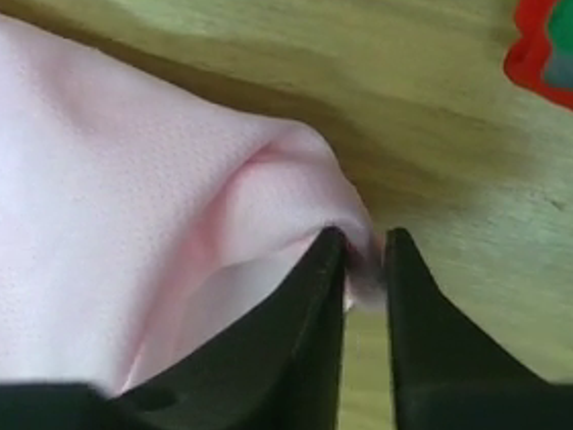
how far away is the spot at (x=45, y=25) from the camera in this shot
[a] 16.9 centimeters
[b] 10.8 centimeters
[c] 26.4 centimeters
[a]
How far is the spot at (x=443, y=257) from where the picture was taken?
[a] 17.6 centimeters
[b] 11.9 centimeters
[a]
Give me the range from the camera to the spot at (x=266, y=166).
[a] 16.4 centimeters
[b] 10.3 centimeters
[a]
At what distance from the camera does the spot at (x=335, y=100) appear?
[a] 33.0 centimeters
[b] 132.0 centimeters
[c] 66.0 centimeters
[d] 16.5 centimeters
[d]
